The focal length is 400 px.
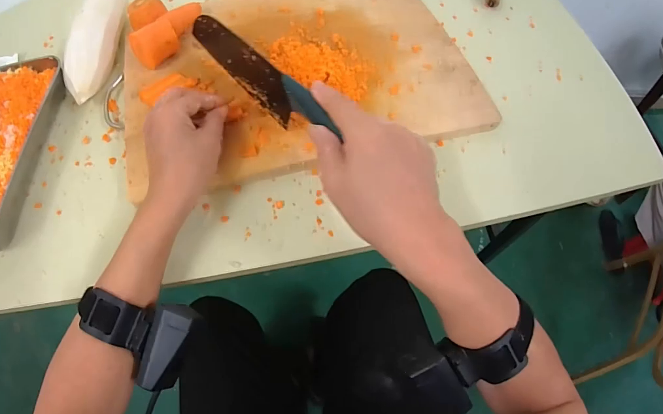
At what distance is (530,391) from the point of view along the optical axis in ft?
0.834

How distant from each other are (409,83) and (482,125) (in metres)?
0.087

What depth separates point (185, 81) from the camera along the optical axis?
380 mm

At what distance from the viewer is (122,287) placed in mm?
262

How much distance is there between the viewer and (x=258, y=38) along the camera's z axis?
41.6 centimetres

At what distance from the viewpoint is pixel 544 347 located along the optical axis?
26.4 cm

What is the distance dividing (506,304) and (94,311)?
0.972ft

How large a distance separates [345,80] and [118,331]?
1.013 ft

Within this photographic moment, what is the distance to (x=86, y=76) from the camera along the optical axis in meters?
0.370

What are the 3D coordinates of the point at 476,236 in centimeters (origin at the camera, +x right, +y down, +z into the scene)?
(44.9, 8.3, 117.6)

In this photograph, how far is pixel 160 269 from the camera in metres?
0.288

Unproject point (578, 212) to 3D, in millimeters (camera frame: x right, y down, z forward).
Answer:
(876, 1, 1218)

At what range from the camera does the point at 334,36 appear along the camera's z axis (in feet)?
1.384

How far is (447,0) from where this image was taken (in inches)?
19.77

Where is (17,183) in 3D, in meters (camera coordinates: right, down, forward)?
(-0.311, -0.030, 0.313)

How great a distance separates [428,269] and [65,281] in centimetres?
31.3

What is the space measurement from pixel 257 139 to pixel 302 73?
0.286ft

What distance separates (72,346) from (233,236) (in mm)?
164
